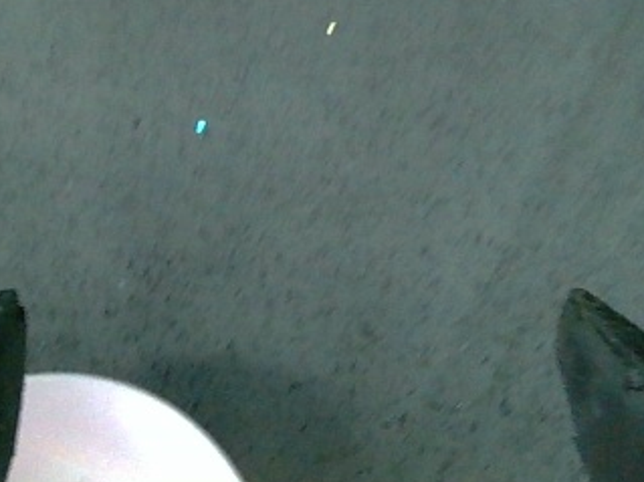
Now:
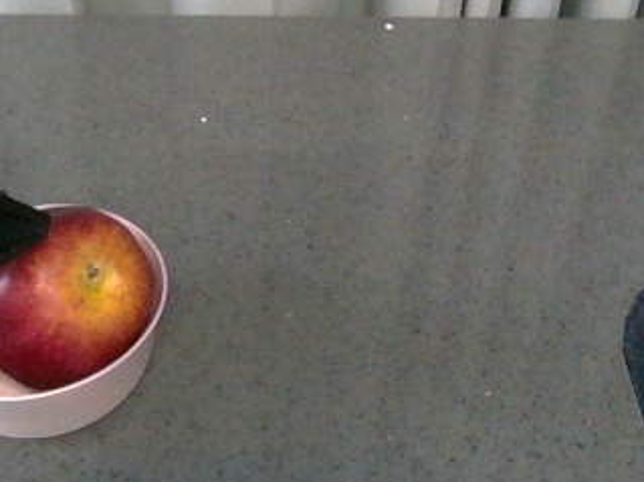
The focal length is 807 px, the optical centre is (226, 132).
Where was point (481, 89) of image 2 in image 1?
out of view
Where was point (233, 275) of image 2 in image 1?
[379, 476]
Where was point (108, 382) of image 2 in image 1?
out of view
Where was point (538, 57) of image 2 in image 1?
out of view
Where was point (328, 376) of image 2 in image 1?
out of view
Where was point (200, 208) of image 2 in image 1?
[313, 315]
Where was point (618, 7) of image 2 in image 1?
out of view
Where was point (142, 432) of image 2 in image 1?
out of view
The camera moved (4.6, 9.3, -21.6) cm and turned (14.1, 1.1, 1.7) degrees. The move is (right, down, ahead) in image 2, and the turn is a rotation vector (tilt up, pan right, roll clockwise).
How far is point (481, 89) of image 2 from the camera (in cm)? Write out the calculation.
Same point in image 1: out of view, so can't triangulate
Depth by eye ≈ 61.3 cm
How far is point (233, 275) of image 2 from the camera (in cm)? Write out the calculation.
Same point in image 1: (379, 476)
Lens distortion: small
Corrected for the turn = (379, 476) rotated by (-14.1, -1.1, -1.7) degrees = (400, 737)
Parallax in y = 737 − 275 = 462 px
Pixels from centre = 737 − 132 = 605 px
Depth = (focal length × move down − pixels from centre × move ahead) ÷ parallax = (807 × 9.3 − 605 × (-21.6)) ÷ 462 = (7505.1 − (-13068)) ÷ 462 = 20573.1 ÷ 462 = 44.5 cm
